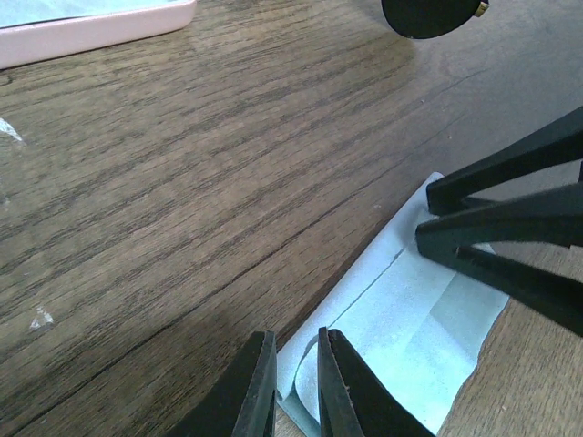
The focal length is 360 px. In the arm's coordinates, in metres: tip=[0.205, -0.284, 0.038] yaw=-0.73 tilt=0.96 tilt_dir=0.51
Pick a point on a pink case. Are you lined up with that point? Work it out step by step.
Pink case: at (29, 43)
Going straight down, the gripper lands at: (261, 360)
Offset right in the image: about -0.090 m
Offset up in the image: about 0.096 m
Image right, in the arm's axes = (cos(yaw), sin(yaw)) = (cos(-0.73), sin(-0.73)) = (0.745, -0.667)
Image up, in the arm's axes = (-sin(yaw), cos(yaw)) = (0.667, 0.745)
Move = offset right * image right + offset up * image up = -0.090 * (0.745, -0.667) + 0.096 * (0.667, 0.745) = (-0.003, 0.132) m
Goal = tip + move = (0.205, -0.284) + (-0.003, 0.132) = (0.202, -0.152) m
Length of the move = sqrt((-0.003)^2 + 0.132^2) = 0.132 m
Lined up (within 0.02 m)? 0.132 >= 0.02, so no
